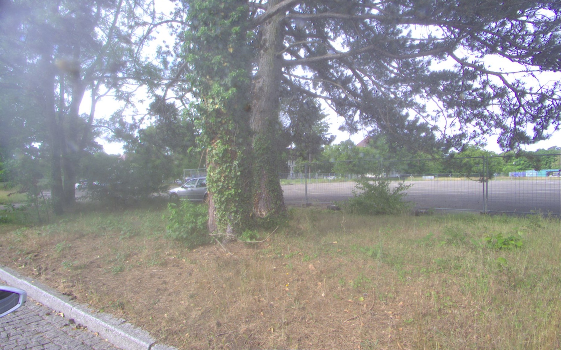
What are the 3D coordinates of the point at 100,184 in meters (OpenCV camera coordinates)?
(-6.79, 0.14, 10.81)

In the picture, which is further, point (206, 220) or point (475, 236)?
point (475, 236)

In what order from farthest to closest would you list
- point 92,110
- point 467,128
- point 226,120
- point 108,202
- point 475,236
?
point 92,110
point 108,202
point 467,128
point 475,236
point 226,120

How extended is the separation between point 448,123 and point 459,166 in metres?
1.28

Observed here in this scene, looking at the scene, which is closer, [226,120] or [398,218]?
[226,120]

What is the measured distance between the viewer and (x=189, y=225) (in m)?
4.97

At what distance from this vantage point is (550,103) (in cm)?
669

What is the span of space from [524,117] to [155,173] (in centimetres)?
1274

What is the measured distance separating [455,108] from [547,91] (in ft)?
6.14

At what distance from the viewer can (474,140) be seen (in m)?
7.97

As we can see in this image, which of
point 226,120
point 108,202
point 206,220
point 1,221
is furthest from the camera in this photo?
point 108,202

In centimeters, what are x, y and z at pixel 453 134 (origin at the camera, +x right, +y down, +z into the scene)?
(502, -130, 831)

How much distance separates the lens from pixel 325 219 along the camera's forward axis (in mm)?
7918

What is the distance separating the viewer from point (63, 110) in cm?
1179

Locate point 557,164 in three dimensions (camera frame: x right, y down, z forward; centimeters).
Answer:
(856, -47, 886)

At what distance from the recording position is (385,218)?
8.84m

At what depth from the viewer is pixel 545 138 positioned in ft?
25.5

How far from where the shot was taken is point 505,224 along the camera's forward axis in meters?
6.90

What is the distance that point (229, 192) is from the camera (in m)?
4.71

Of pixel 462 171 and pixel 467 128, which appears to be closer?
pixel 467 128

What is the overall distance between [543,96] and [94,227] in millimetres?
10943

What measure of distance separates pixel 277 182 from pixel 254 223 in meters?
2.16

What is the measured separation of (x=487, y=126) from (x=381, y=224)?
437 cm
